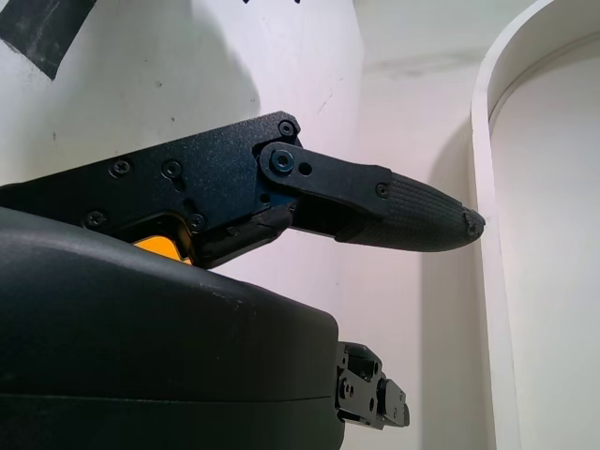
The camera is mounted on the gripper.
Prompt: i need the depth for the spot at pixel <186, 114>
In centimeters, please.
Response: 29.2 centimeters

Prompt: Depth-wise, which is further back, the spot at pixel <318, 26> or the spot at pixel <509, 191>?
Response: the spot at pixel <509, 191>

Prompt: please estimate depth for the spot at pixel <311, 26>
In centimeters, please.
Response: 56.6 centimeters

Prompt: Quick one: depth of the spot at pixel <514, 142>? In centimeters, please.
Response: 82.4 centimeters

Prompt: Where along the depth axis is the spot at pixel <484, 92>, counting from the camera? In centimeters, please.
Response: 74.5 centimeters

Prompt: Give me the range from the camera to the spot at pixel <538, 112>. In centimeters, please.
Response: 84.0 centimeters

